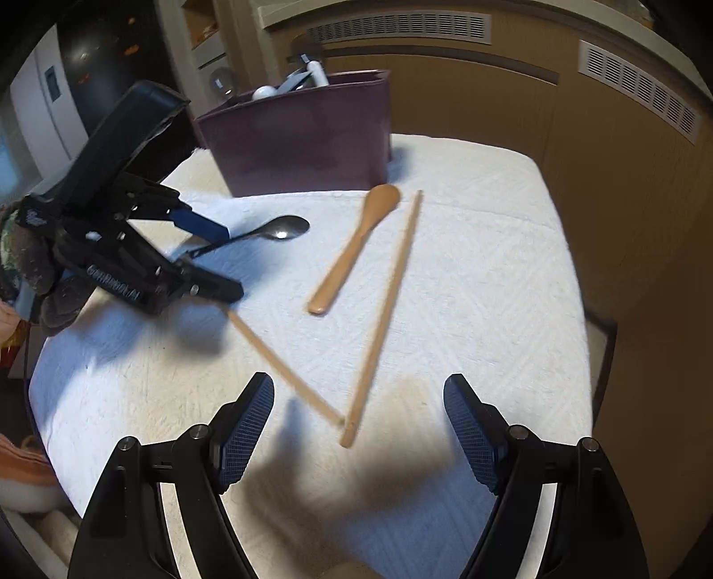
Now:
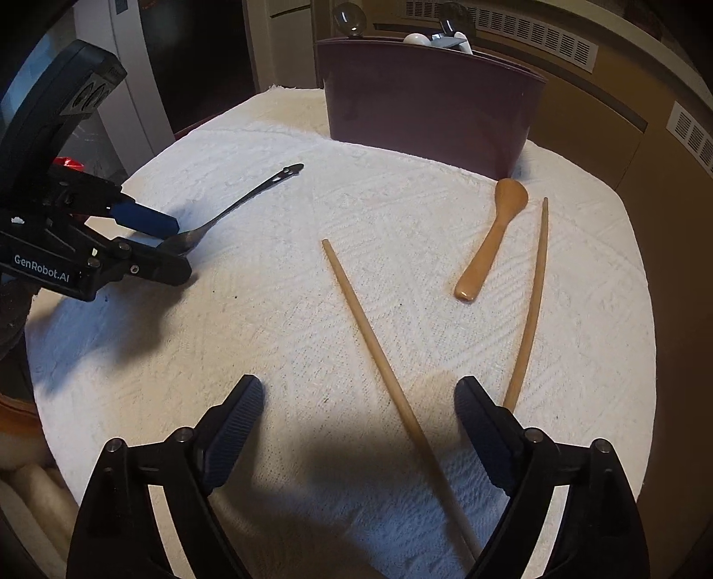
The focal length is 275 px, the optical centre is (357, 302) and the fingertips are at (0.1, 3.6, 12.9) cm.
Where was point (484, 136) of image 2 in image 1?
[344, 155]
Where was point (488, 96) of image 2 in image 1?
[333, 119]
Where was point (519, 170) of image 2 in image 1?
[399, 171]
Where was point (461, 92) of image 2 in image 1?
[310, 125]
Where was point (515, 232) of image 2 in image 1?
[378, 236]
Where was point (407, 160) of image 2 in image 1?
[287, 200]
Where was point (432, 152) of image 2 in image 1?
[311, 184]
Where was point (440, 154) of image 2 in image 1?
[318, 183]
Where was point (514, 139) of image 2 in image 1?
[375, 146]
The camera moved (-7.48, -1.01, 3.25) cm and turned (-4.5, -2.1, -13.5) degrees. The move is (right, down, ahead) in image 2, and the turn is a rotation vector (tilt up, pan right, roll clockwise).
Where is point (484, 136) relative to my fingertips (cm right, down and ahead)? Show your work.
In image 1: (344, 155)
Lens distortion: too large to triangulate
Estimated depth ≈ 17.5 cm
Right of the camera ≈ 10.2 cm
Down from the camera ≈ -13.4 cm
From the fingertips = (right, down, depth) − fingertips = (10.2, -13.4, 17.5) − (0.1, 3.6, 12.9) = (10.1, -17.0, 4.6) cm
Would the fingertips close on that exact spot? no
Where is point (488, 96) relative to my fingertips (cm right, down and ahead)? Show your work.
In image 1: (333, 119)
Lens distortion: too large to triangulate
Estimated depth ≈ 14.4 cm
Right of the camera ≈ 9.7 cm
Down from the camera ≈ -15.3 cm
From the fingertips = (right, down, depth) − fingertips = (9.7, -15.3, 14.4) − (0.1, 3.6, 12.9) = (9.6, -18.9, 1.5) cm
Would the fingertips close on that exact spot? no
